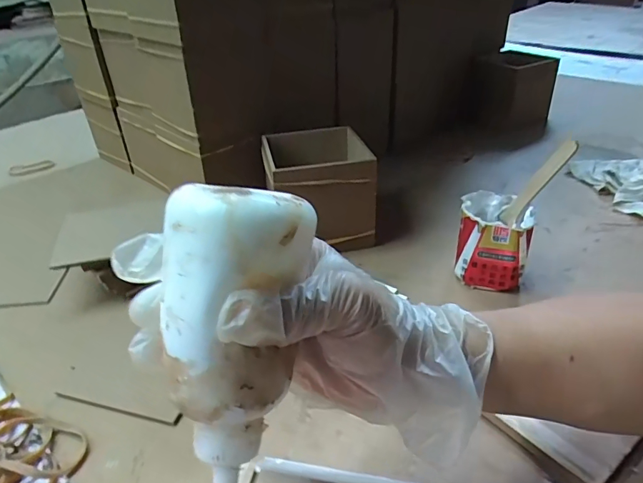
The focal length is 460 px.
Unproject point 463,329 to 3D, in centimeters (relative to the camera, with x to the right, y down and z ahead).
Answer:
(7.3, 4.5, 23.7)

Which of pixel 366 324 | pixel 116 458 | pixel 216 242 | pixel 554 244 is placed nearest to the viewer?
pixel 216 242

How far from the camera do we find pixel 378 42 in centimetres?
63.2

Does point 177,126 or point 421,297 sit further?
point 177,126

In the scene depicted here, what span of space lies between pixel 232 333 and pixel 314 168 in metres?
0.319

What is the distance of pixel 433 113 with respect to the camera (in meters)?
0.916

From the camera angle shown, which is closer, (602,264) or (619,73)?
(602,264)

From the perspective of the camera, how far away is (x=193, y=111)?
50.7 cm

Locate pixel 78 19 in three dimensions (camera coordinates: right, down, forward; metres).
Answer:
(-0.314, -0.286, 0.595)

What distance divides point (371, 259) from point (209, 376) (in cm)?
35.0

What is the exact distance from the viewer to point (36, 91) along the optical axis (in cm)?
144.5

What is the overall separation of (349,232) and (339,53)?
32.1cm

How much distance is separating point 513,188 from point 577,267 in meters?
0.233

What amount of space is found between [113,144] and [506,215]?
585mm

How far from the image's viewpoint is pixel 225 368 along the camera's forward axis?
0.578 feet

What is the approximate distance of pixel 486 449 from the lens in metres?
0.314

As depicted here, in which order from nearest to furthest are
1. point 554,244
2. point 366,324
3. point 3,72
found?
point 366,324 → point 554,244 → point 3,72

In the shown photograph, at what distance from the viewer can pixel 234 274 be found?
17.0cm

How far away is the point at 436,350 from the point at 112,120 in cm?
62.5

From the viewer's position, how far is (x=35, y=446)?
1.085 ft

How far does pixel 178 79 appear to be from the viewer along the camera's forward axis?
49.7 cm

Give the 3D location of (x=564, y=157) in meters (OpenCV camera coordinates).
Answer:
(0.232, -0.080, 0.440)

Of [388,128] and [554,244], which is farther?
[388,128]
